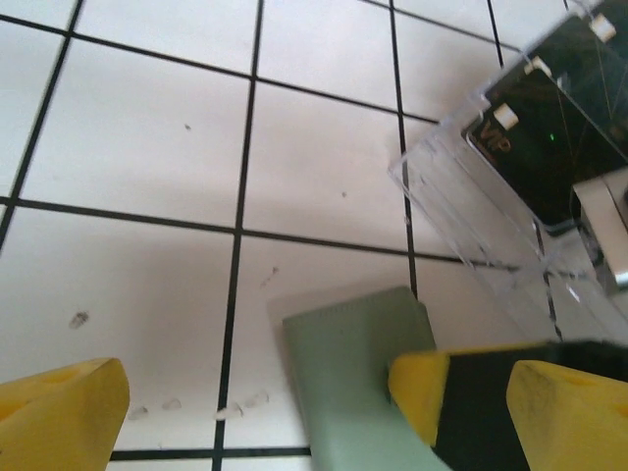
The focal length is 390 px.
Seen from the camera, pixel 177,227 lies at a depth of 188 millimetres.
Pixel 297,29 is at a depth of 259 millimetres.
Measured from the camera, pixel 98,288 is 168 millimetres away.
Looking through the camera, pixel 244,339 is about 180 millimetres away.
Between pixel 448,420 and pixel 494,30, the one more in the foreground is pixel 448,420.
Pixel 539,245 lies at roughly 251 millimetres from the camera.
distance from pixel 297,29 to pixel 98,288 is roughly 203 millimetres
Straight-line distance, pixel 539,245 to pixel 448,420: 163 millimetres.
